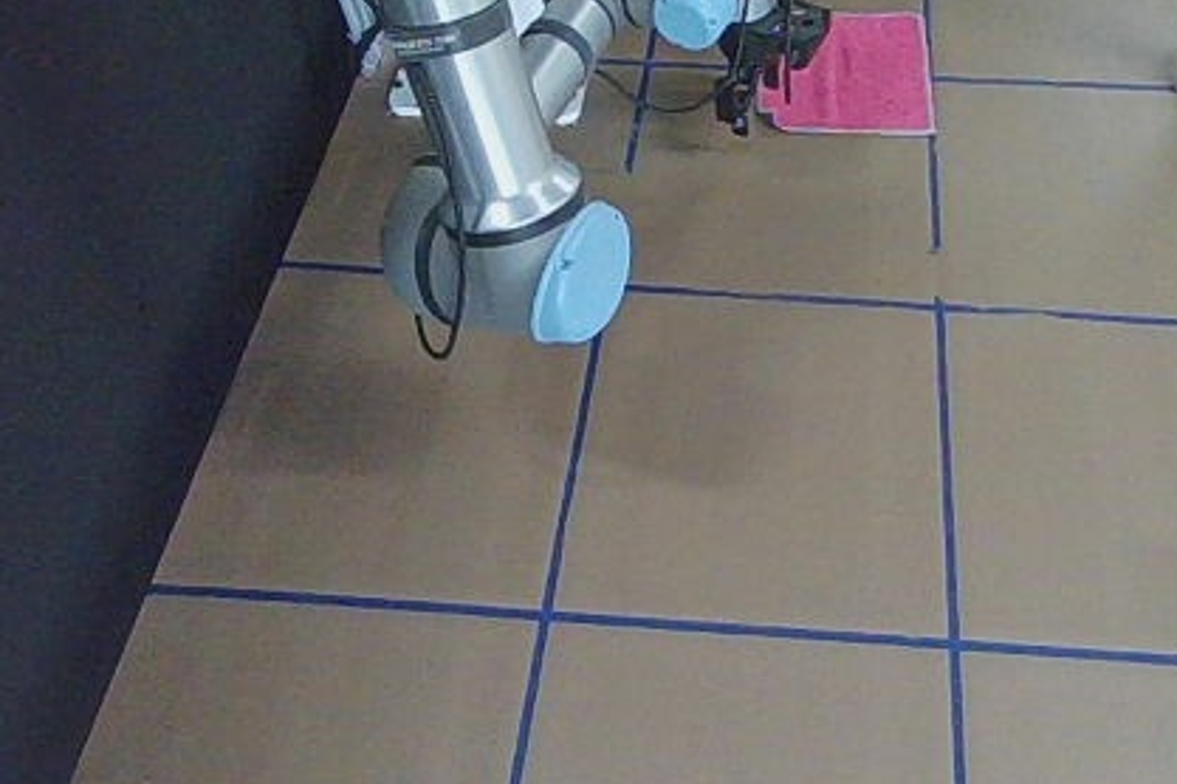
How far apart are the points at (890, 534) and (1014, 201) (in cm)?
49.5
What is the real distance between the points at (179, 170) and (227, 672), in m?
0.564
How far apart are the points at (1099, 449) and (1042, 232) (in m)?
0.307
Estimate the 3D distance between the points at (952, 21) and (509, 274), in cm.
96.2
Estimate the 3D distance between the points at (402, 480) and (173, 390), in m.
0.349
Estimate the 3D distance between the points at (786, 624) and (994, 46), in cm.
90.4
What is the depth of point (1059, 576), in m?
1.044
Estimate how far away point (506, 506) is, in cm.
108.7
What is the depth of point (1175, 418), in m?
1.148
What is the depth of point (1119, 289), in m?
1.252
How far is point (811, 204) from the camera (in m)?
1.325
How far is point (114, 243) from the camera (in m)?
1.070
